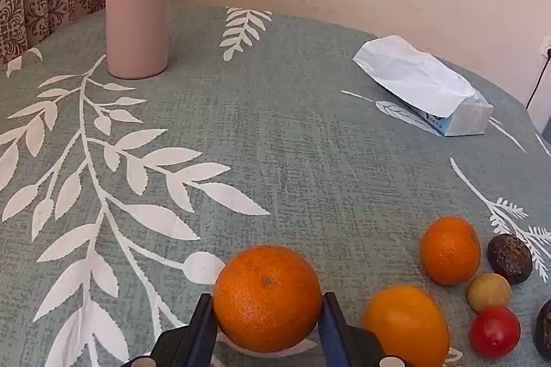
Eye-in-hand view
Operator: If the large orange near column 266, row 290 is ranked as more distant from the camera than the dark wrinkled fruit near column 510, row 259, is that ranking wrong or correct?
A: wrong
B: correct
Robot: A
Operator: To avoid crossing, the arm entering from the image's right edge should take which object, the dark wrinkled fruit near column 510, row 259 or the large orange near column 266, row 290?
A: the large orange
B: the dark wrinkled fruit
Robot: B
Operator: Zoomed in at the top of this image and scrolling down, which of the dark wrinkled fruit near column 510, row 259 or the red tomato near column 494, row 332 comes into view first?
A: the dark wrinkled fruit
B: the red tomato
Robot: A
Operator: When a scanner sweeps this picture from top to bottom, does it reach the red tomato near column 494, row 332 earlier than the dark wrinkled fruit near column 510, row 259?
A: no
B: yes
Robot: A
Operator: Would a camera move just long enough to touch the dark wrinkled fruit near column 510, row 259 be too short to touch the large orange near column 266, row 290?
A: yes
B: no
Robot: B
Operator: After a 90-degree clockwise rotation of the image, is the red tomato near column 494, row 332 positioned above or below the large orange near column 266, row 290?
A: above
B: below
Robot: B
